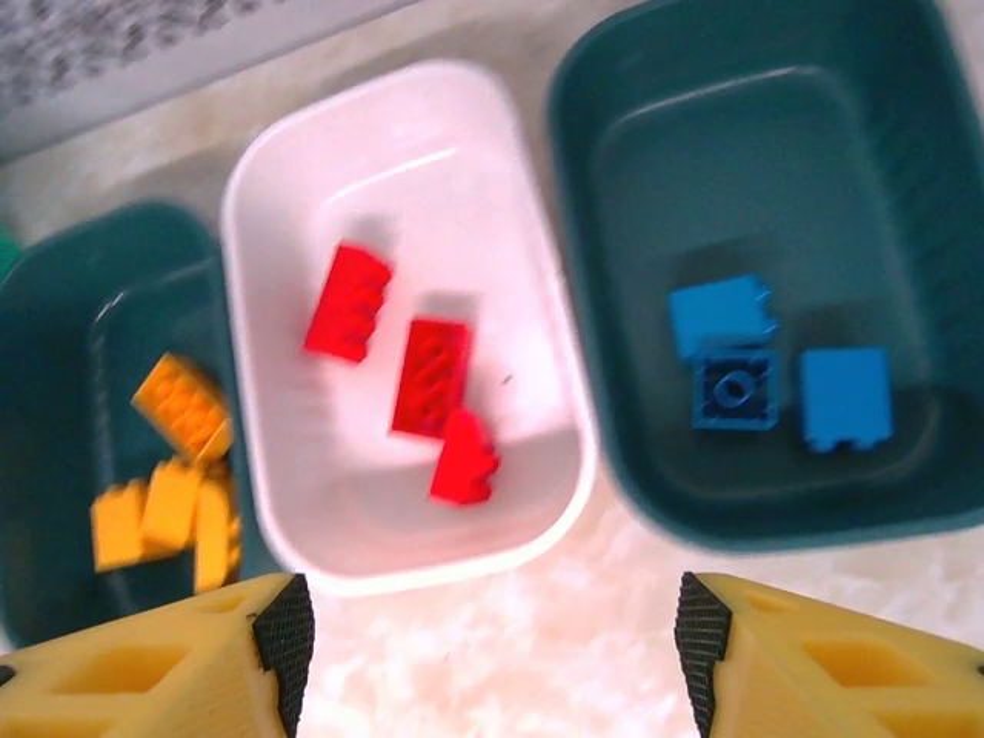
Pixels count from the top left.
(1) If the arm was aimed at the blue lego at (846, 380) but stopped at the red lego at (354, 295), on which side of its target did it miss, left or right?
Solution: Left.
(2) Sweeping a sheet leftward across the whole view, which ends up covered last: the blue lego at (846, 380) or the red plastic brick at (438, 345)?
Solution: The red plastic brick.
